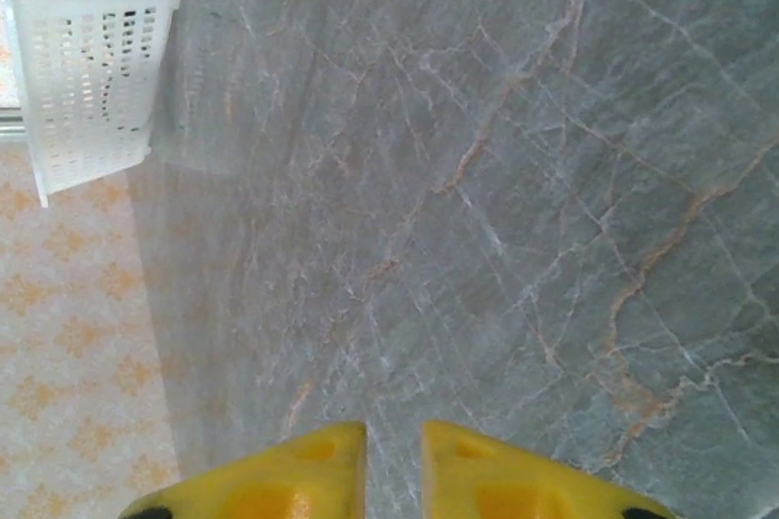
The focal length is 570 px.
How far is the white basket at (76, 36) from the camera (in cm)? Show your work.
Physical span ≈ 10.5 cm
Endpoints: (12, 48), (170, 19)
Span in pixels = sqrt((170 - 12)^2 + (48 - 19)^2) = 161 px
Depth = focal length * physical span / span in pixels = 570 * 10.5 / 161 = 37.2 cm
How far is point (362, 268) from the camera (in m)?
0.209
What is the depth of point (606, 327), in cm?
11.7
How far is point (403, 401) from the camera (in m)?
0.194
